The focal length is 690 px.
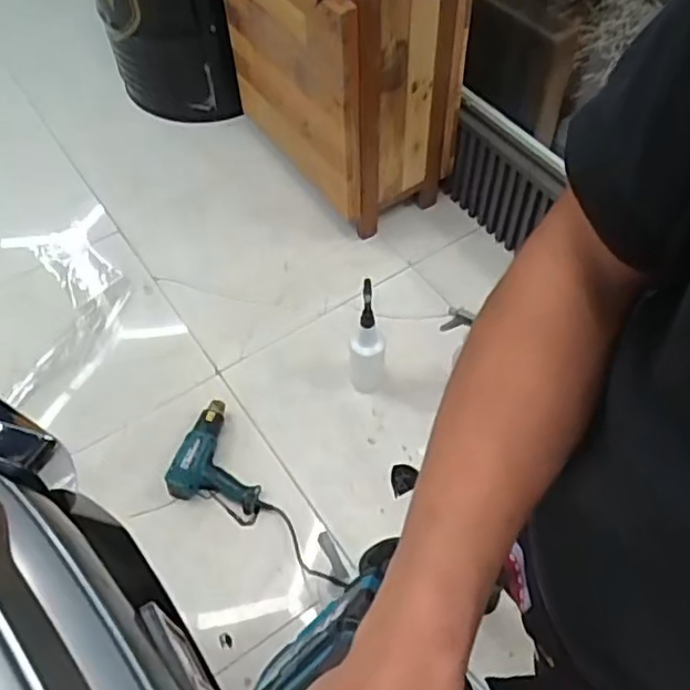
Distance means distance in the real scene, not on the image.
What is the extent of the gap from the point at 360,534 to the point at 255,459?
300mm

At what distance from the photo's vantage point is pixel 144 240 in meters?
2.006

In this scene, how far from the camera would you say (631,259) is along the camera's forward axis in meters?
0.326

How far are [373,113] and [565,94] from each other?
0.557 meters

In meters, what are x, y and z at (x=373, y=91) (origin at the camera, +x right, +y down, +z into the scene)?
(0.069, -0.604, 1.627)

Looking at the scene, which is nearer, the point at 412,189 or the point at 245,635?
the point at 245,635

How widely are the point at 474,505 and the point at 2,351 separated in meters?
2.065

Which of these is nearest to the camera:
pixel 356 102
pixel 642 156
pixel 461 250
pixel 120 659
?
pixel 642 156

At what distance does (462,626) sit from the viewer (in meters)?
0.310

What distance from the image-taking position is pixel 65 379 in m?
1.799

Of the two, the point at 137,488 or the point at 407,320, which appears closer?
the point at 137,488

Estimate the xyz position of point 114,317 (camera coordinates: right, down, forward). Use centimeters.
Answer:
(-61.7, -7.4, 186.1)

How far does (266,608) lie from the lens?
4.671 ft

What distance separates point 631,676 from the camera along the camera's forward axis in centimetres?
35.7

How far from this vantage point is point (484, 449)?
1.161 ft

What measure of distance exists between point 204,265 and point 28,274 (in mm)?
526

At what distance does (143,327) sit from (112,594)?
1340 mm

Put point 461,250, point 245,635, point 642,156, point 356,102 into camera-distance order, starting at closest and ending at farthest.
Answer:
1. point 642,156
2. point 245,635
3. point 356,102
4. point 461,250

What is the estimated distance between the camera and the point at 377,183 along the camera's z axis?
1.860m

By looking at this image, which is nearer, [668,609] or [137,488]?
[668,609]

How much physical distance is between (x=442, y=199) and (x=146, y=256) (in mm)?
882

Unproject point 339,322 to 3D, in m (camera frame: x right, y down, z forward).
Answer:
(-0.014, -0.059, 1.830)

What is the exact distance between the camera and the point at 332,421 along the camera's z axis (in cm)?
167.2
